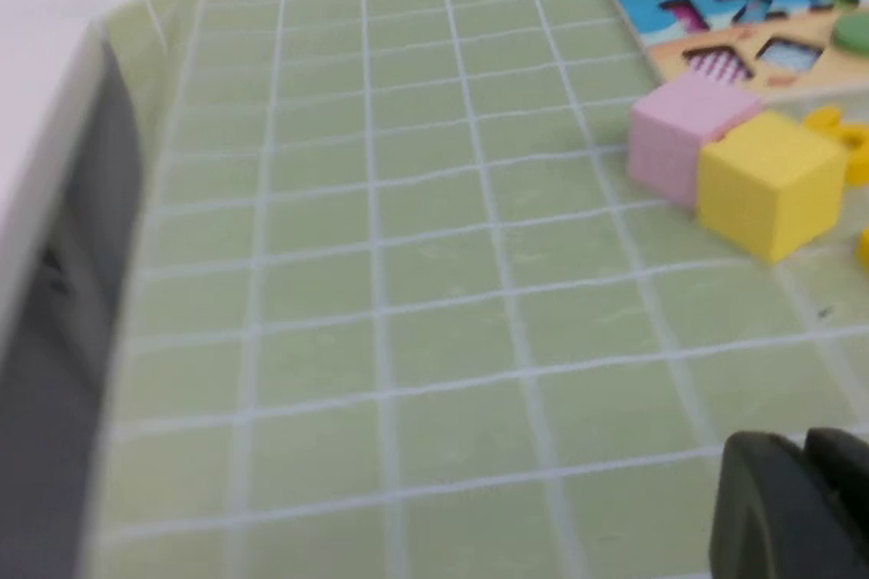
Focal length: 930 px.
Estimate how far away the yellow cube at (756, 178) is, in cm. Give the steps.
Physical span ≈ 5.5 cm
Edge pixels: (701, 152), (837, 218)
Span in pixels = sqrt((837 - 701)^2 + (218 - 152)^2) = 151 px
Distance from the camera = focal length * physical span / span in pixels = 930 * 5.5 / 151 = 33.9 cm
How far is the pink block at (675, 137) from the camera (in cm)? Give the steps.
Physical span ≈ 4.9 cm
Edge pixels: (644, 183), (715, 81)
Span in pixels = sqrt((715 - 644)^2 + (183 - 81)^2) = 124 px
Distance from the camera = focal length * physical span / span in pixels = 930 * 4.9 / 124 = 36.8 cm
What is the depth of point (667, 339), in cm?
32.8
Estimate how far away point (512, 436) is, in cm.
30.4
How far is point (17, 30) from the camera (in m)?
0.670
